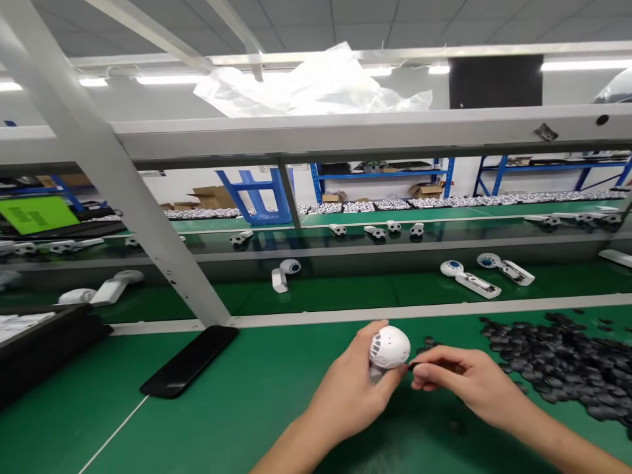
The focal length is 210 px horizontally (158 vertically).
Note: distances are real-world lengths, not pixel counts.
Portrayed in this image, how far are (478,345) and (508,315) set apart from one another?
0.14 meters

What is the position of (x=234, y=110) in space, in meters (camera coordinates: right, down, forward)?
(-0.114, -0.247, 0.339)

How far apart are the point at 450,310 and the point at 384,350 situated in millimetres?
296

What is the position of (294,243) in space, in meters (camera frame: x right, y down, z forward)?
(-0.128, 0.059, 1.435)

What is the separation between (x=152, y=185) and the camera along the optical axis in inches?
150.23

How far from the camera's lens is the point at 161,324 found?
0.59 metres

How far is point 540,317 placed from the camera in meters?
0.35

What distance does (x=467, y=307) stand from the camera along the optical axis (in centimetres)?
42.5

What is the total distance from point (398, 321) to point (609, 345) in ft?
1.29

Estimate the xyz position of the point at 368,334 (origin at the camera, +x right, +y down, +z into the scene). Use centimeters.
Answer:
(7.2, 17.6, 26.9)

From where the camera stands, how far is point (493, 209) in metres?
1.93

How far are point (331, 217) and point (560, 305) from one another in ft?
6.78

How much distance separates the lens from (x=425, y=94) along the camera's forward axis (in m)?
0.36

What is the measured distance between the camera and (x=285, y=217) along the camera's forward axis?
1.34 m

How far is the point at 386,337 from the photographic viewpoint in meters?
0.26

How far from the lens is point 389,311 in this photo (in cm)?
47.4
